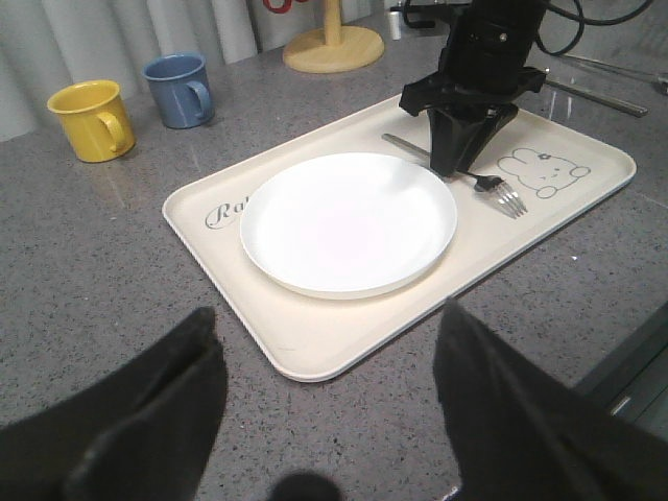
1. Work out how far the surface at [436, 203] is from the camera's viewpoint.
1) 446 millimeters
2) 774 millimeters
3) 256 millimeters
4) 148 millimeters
1)
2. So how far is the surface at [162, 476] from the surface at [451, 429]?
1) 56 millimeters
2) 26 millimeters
1)
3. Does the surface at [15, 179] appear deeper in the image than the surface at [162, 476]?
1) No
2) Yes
2)
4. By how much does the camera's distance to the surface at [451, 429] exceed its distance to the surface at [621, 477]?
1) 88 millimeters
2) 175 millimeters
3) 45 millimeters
3)
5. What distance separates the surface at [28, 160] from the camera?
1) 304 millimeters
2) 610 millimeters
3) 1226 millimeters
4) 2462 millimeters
2)
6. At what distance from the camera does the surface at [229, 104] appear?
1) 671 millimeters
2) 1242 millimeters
1)
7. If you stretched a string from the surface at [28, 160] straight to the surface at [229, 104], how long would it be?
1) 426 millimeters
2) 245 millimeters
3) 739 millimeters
2)
